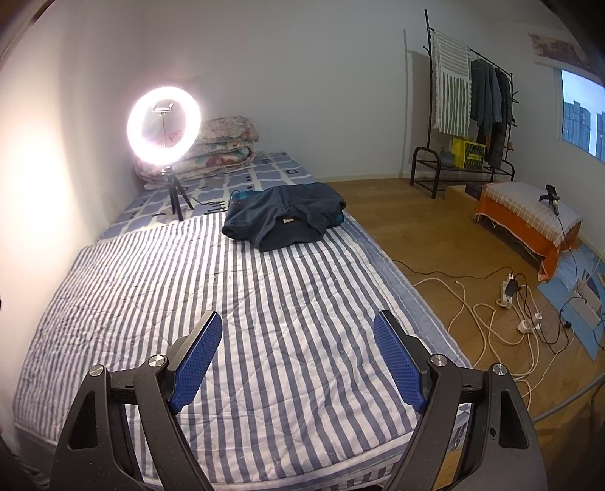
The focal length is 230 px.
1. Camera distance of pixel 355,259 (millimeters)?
It's roughly 542 mm from the lens.
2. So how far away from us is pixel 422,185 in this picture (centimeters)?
It's roughly 199.2 cm from the lens.
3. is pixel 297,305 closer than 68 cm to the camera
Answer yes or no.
yes
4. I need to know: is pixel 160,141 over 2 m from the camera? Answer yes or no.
no
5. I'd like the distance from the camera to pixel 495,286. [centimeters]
It's 86.6 cm away.
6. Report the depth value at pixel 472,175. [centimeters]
Approximately 203.7 cm.
